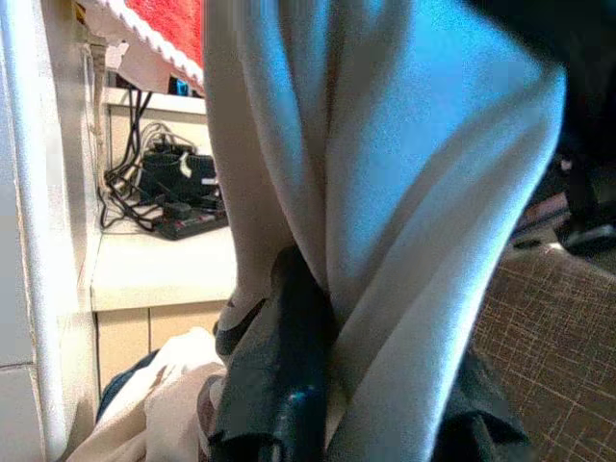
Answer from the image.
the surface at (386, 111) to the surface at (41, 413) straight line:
29.9 centimetres
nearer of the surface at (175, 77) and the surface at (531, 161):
the surface at (531, 161)
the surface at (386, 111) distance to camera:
6.6 centimetres
